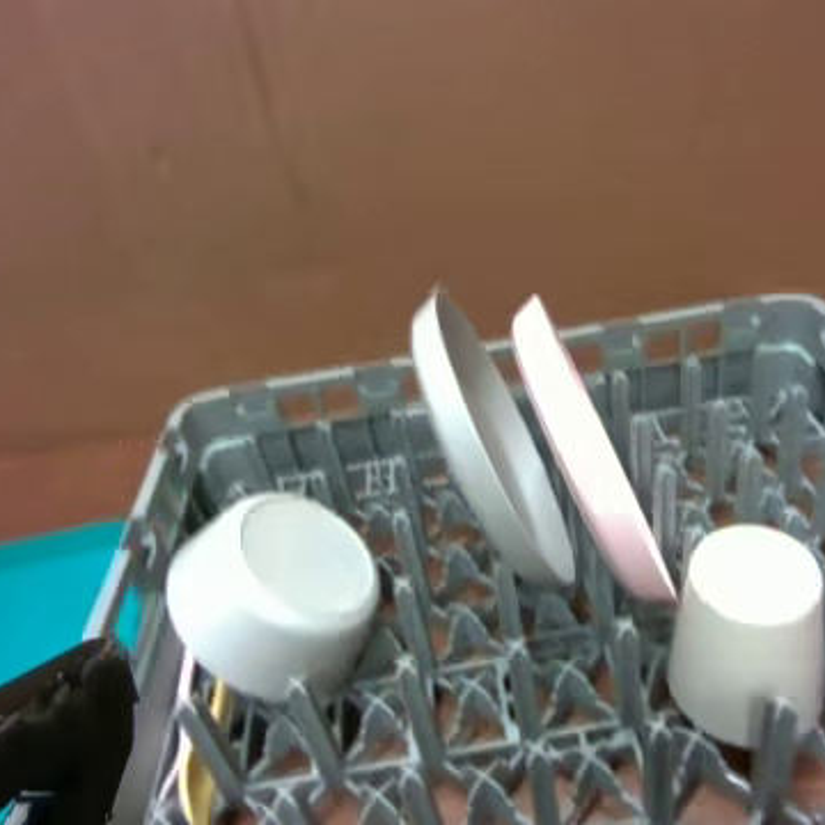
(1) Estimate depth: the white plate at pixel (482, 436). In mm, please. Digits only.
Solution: 351
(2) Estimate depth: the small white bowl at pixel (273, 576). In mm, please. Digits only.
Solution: 376
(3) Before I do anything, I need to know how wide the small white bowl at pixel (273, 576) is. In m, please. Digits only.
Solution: 0.107
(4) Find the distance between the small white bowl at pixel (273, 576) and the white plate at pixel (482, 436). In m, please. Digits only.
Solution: 0.129
